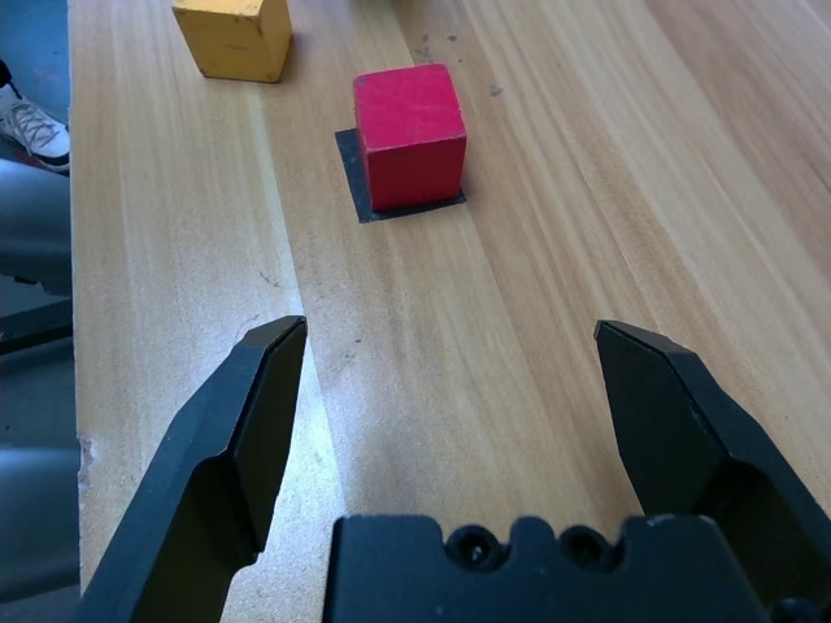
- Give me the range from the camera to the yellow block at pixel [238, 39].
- approximately 0.240 metres
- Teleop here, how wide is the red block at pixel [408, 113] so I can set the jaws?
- approximately 0.041 metres
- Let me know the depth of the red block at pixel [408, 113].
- approximately 0.205 metres
